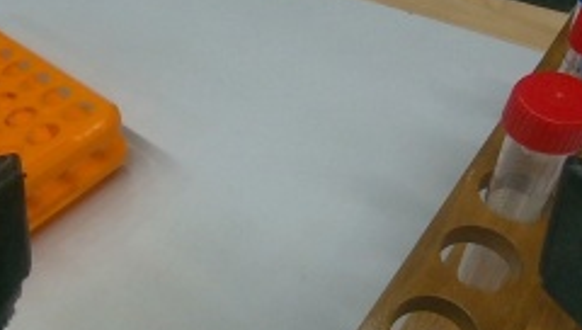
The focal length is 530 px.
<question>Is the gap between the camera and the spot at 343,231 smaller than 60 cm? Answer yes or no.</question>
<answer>yes</answer>
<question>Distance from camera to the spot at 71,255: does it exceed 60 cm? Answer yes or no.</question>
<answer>no</answer>
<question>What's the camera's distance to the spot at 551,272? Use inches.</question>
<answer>4 in</answer>
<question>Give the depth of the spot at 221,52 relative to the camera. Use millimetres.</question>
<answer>394 mm</answer>
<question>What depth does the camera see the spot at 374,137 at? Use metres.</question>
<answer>0.32 m</answer>
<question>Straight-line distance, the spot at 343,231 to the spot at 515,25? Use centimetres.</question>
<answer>27 cm</answer>
